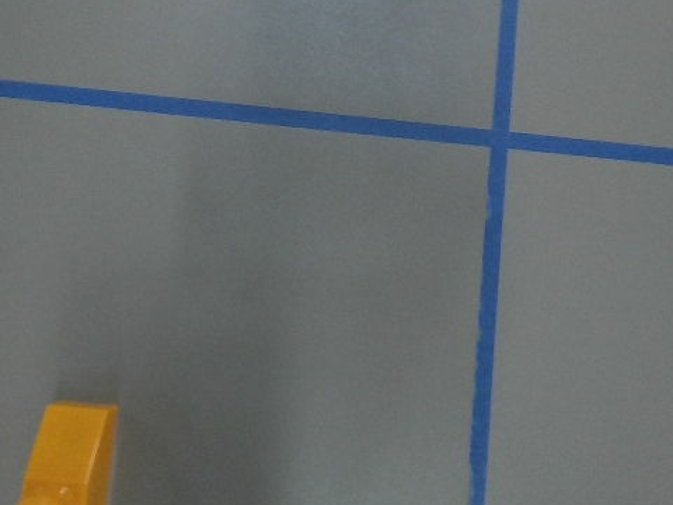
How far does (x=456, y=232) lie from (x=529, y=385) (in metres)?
0.09

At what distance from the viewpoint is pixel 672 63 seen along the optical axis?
1.243 feet

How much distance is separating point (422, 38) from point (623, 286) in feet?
0.59

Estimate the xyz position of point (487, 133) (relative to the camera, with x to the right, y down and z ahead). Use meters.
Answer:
(0.086, -0.068, 0.370)

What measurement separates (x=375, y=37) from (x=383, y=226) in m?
0.11

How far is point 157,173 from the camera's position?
360 millimetres

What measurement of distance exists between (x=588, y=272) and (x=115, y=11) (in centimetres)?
30.6

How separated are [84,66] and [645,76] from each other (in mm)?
323

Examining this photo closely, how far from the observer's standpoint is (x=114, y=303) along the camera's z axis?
13.86 inches

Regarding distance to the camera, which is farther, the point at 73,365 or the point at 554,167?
the point at 554,167

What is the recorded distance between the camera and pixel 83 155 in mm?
359

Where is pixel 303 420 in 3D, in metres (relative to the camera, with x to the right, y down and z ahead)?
(-0.018, 0.090, 0.351)

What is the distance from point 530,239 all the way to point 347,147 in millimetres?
115

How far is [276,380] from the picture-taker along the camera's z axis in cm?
35.2

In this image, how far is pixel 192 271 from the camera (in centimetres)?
35.6

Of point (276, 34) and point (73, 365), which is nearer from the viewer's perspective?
point (73, 365)

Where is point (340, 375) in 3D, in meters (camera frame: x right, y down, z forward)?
(0.002, 0.067, 0.354)

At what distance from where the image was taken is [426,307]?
36.0 cm

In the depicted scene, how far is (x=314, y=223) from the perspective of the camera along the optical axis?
14.22 inches

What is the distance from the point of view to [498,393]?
1.171ft
